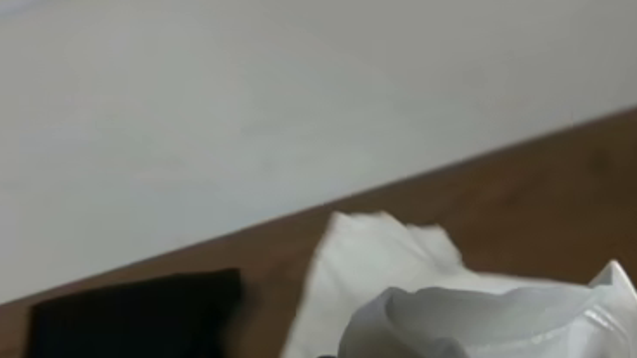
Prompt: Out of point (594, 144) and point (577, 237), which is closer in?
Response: point (577, 237)

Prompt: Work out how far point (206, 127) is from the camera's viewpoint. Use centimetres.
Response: about 67.5 centimetres

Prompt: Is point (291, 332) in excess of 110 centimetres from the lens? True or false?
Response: false

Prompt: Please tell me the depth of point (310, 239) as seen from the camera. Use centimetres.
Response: about 73.4 centimetres

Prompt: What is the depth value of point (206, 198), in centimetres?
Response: about 73.3 centimetres

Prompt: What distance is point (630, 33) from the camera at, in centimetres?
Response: about 71.4 centimetres

